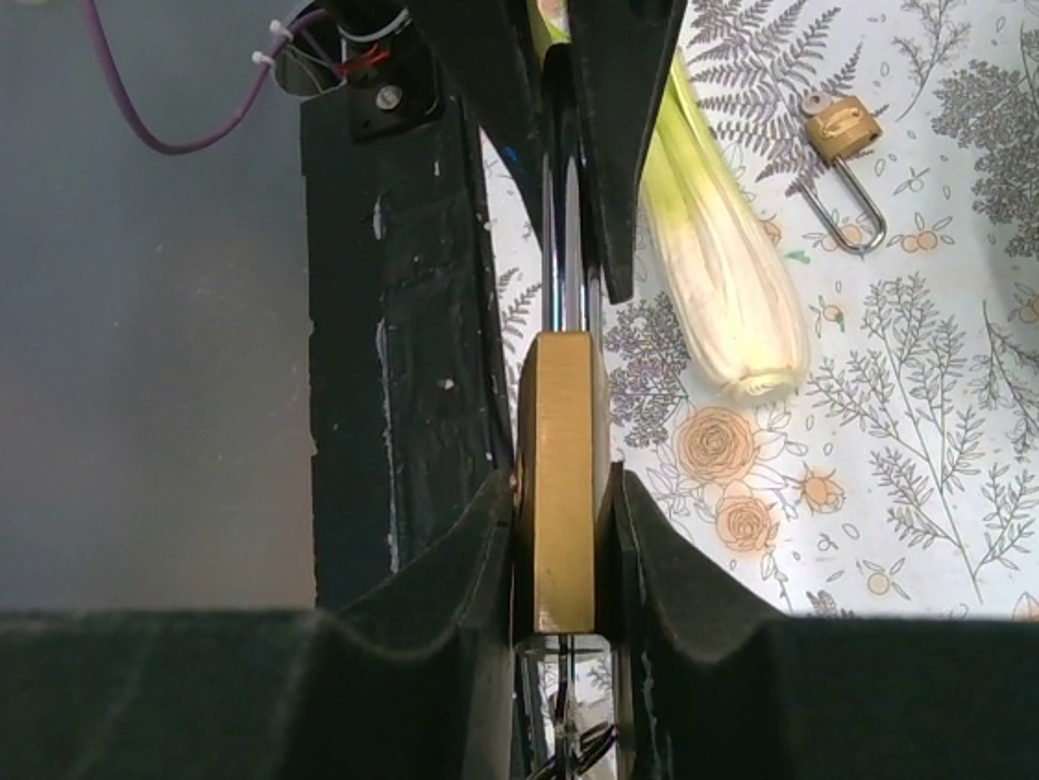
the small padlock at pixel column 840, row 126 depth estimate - 37.6 cm
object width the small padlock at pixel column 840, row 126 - 3.1 cm
